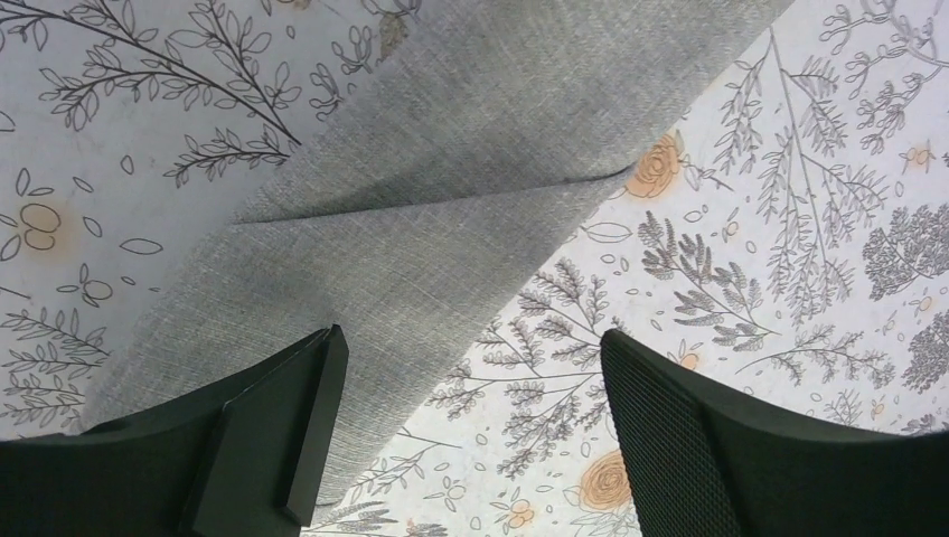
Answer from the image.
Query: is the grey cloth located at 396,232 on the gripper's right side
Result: nope
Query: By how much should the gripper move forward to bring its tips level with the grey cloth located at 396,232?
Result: around 2.7 cm
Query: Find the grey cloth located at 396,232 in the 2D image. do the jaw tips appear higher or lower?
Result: lower
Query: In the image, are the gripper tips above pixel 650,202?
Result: nope
